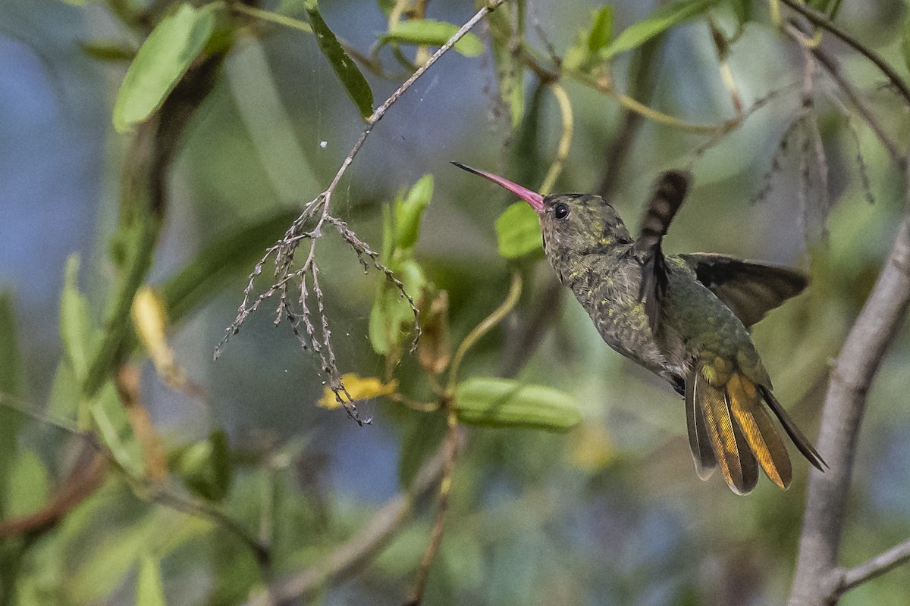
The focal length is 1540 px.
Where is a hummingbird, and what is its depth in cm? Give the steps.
Pixel: (679, 323)
Endpoints: (455, 162), (820, 470)
Span in pixels = sqrt((820 - 455)**2 + (470 - 162)**2) = 478 px
Physical span ~ 9.8 cm
Depth = focal length * physical span / span in pixels = 1540 * 9.8 / 478 = 31.6 cm
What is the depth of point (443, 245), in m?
0.478
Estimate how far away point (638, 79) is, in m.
0.407
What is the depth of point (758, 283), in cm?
32.7
